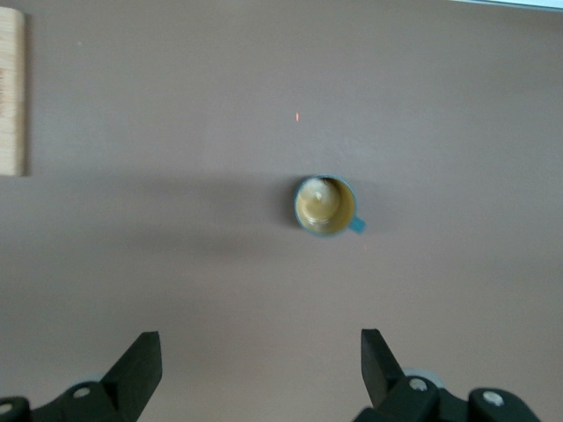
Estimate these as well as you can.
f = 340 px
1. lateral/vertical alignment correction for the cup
right by 8.1 centimeters / up by 3.8 centimeters
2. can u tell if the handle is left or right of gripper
right
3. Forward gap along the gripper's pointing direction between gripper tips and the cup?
~38.1 centimeters
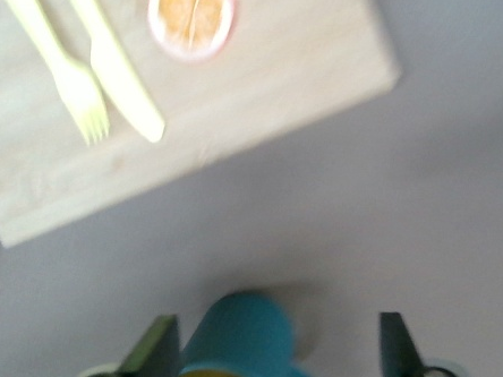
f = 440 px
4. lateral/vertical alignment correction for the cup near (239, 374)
left by 2.7 centimeters / down by 6.3 centimeters
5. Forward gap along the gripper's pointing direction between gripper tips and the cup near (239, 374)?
~7.3 centimeters
